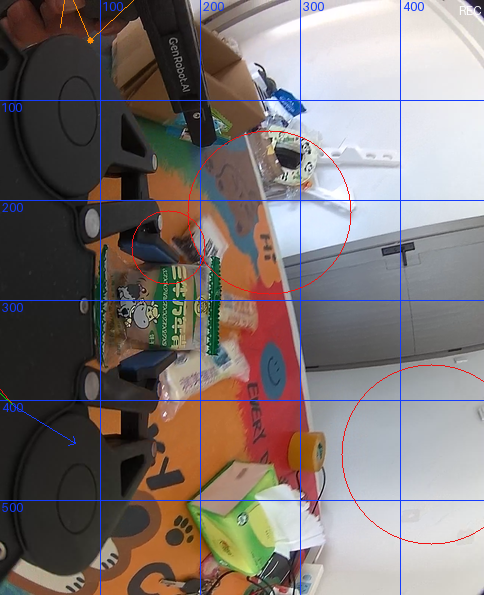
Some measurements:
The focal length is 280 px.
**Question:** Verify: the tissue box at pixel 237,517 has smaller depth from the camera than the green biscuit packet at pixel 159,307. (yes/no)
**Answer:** No

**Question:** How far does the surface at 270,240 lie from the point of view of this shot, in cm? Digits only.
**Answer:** 51

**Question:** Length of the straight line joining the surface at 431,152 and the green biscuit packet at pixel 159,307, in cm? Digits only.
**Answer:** 202

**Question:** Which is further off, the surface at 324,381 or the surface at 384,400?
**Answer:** surface at 324,381

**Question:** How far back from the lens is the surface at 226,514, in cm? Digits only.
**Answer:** 21

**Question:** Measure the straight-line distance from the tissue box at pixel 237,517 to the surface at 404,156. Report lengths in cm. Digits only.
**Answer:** 200

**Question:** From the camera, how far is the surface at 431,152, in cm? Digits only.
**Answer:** 129

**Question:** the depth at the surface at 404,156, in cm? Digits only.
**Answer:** 140

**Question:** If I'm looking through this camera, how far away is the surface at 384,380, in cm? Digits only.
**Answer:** 148

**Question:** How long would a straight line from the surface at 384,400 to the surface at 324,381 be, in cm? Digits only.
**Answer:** 52

